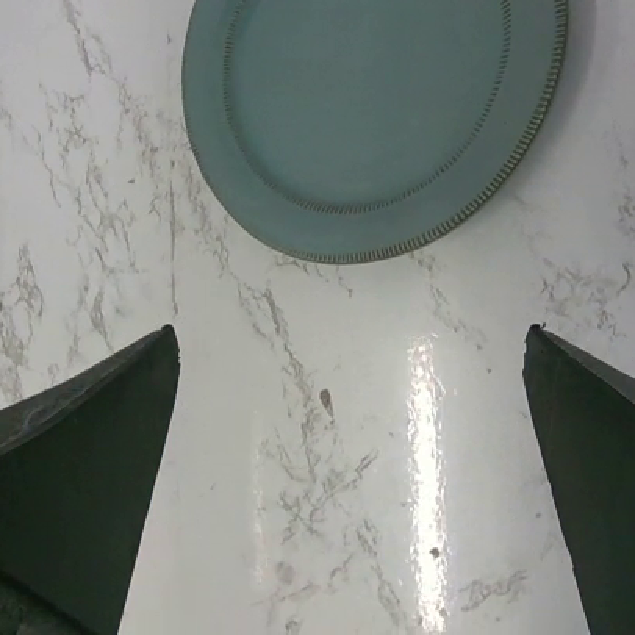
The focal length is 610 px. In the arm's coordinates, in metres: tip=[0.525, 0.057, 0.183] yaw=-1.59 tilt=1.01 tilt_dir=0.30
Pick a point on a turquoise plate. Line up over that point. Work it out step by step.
Turquoise plate: pixel (371, 64)
Where the gripper would land: (504, 322)
Gap right in the picture ~ -0.066 m
Gap up in the picture ~ 0.138 m
Picture right, in the arm's axes = (cos(yaw), sin(yaw)) = (cos(-1.59), sin(-1.59)) = (-0.019, -1.000)
Picture up, in the arm's axes = (-sin(yaw), cos(yaw)) = (1.000, -0.019)
Move = gap right * picture right + gap up * picture up = -0.066 * (-0.019, -1.000) + 0.138 * (1.000, -0.019) = (0.139, 0.063) m
Goal = tip + move = (0.525, 0.057) + (0.139, 0.063) = (0.664, 0.120) m
Distance to move = sqrt(0.139**2 + 0.063**2) = 0.153 m
Lined up before moving (within 0.02 m)? 0.153 >= 0.02, so no
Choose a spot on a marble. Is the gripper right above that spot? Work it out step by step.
Marble: pixel (354, 485)
Where the gripper would land: (504, 322)
Gap right in the picture ~ -0.085 m
Gap up in the picture ~ -0.090 m
Picture right, in the arm's axes = (cos(yaw), sin(yaw)) = (cos(-1.59), sin(-1.59)) = (-0.019, -1.000)
Picture up, in the arm's axes = (-sin(yaw), cos(yaw)) = (1.000, -0.019)
Move = gap right * picture right + gap up * picture up = -0.085 * (-0.019, -1.000) + (-0.090) * (1.000, -0.019) = (-0.088, 0.087) m
Goal = tip + move = (0.525, 0.057) + (-0.088, 0.087) = (0.437, 0.144) m
Distance to move = sqrt((-0.088)**2 + 0.087**2) = 0.124 m
Lined up (within 0.02 m)? 0.124 >= 0.02, so no
